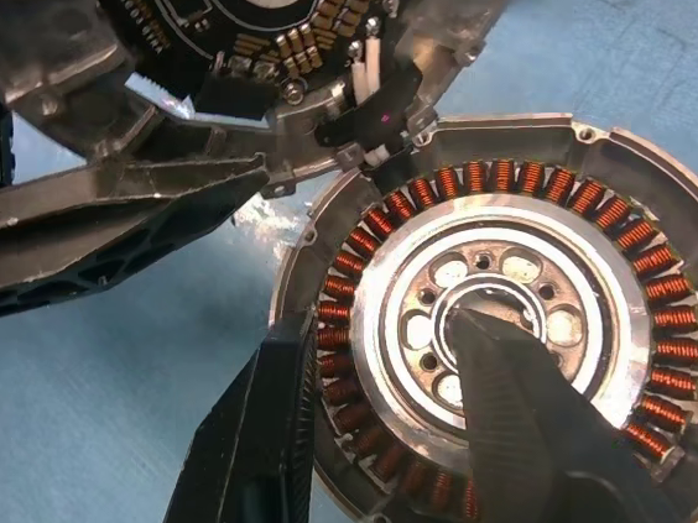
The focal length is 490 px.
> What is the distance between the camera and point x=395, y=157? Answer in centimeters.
Measured from the camera, point x=395, y=157 is 11.3 cm away.
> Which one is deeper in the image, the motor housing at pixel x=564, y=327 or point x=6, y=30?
Between point x=6, y=30 and the motor housing at pixel x=564, y=327, the object deeper in the scene is the motor housing at pixel x=564, y=327.
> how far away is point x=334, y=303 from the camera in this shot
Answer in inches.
Point x=334, y=303 appears at a camera distance of 4.4 in.
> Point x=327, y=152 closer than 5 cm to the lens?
no
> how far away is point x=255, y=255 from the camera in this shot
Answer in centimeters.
In this image, the depth of point x=255, y=255 is roughly 16.3 cm.
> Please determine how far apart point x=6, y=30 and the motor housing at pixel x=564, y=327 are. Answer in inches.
Taking depth into account, point x=6, y=30 and the motor housing at pixel x=564, y=327 are 4.4 in apart.
